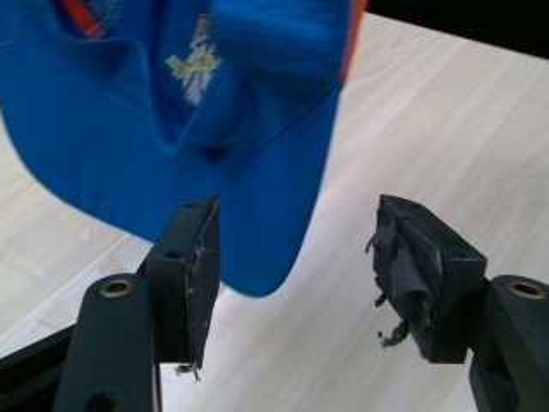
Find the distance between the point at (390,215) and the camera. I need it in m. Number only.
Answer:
0.099
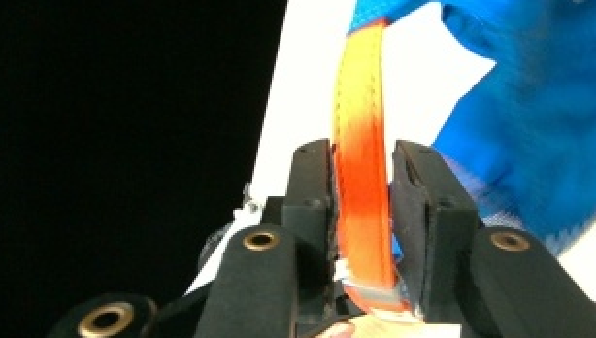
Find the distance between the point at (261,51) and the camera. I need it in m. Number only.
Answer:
1.354
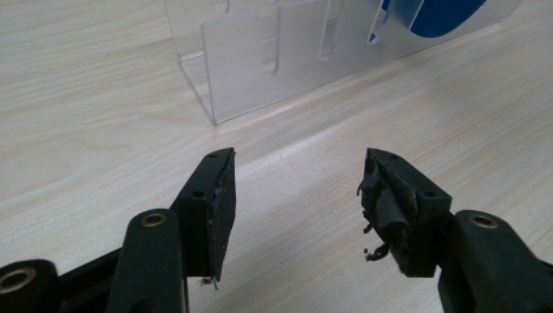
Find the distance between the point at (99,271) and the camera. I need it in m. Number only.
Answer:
0.065
